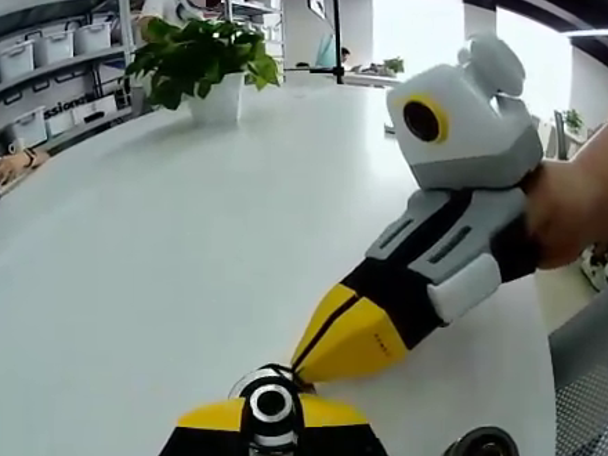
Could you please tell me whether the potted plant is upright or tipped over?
Upright
depth from camera for the point at (x=271, y=401)
4.6 in.
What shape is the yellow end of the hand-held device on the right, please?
It tapers to a point, rather like a wedge or beak.
How far is the spot at (x=297, y=133) from me, looking through this camera?
22.6 in.
Depth-wise, which is further back, the spot at (x=203, y=213) or the spot at (x=102, y=73)?
The spot at (x=102, y=73).
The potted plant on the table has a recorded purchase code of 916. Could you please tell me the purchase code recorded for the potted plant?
916
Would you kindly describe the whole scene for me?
A large white table fills most of the view, with a leafy green plant in a white pot towards the back. On the right, a hand holds a white, grey and black device with a yellow tip, pointed at a metallic ring-shaped object near the gripper at the bottom. Shelves with pale bins stand on the left, and bright windows are visible in the background.
